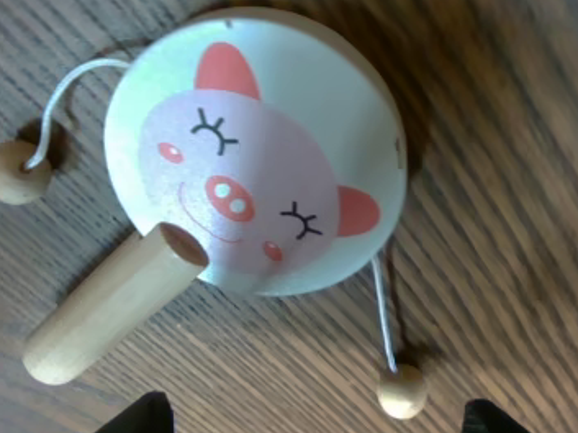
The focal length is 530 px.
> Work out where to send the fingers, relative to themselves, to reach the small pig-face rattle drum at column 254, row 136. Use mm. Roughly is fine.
9 millimetres to the left, 49 millimetres up, 10 millimetres forward.
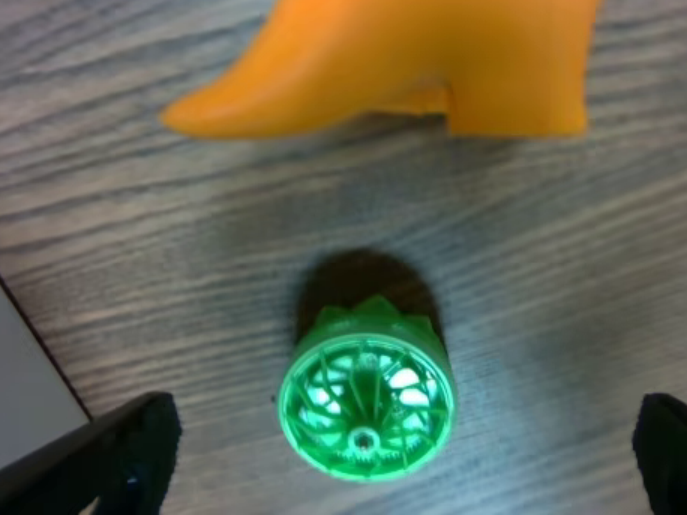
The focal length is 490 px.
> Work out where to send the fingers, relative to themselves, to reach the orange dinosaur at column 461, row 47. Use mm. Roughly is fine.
10 millimetres to the right, 67 millimetres up, 12 millimetres forward.
